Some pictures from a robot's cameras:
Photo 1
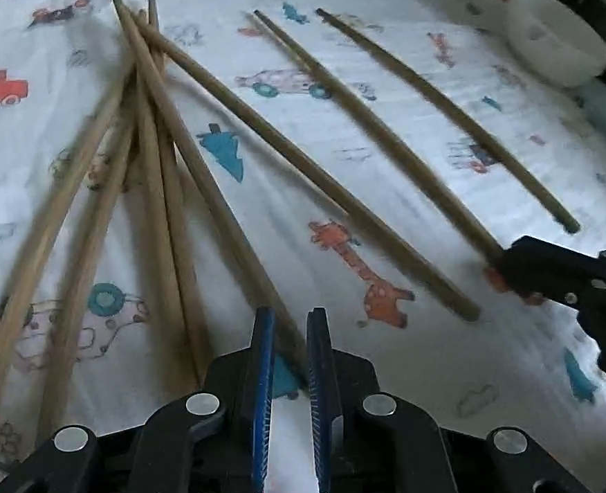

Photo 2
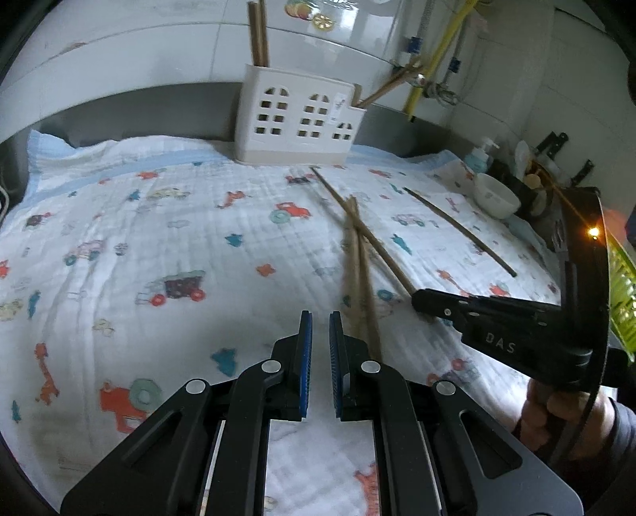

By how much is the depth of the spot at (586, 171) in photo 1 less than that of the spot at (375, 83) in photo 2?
13.7 centimetres

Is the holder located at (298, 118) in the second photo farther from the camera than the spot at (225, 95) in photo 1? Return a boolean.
True

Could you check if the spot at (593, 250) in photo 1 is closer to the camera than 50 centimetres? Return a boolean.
True

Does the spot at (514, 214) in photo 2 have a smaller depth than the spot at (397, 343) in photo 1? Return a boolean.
False

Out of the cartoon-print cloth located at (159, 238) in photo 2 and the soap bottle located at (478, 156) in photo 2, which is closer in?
The cartoon-print cloth

